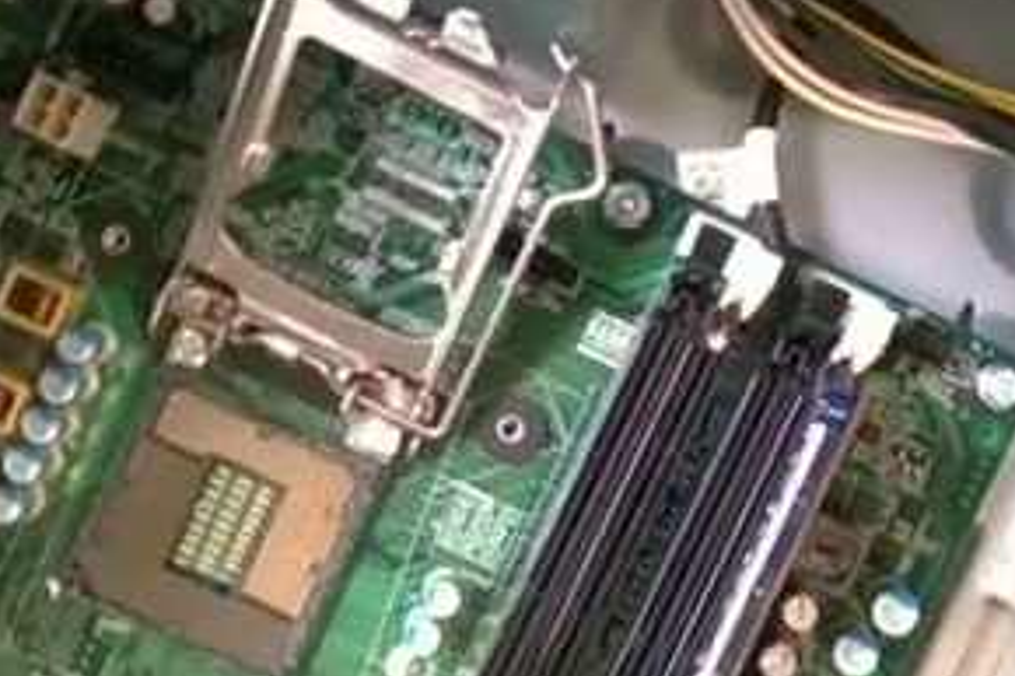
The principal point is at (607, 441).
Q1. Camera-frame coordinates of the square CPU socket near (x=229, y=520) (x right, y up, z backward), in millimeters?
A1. [-65, -14, -238]

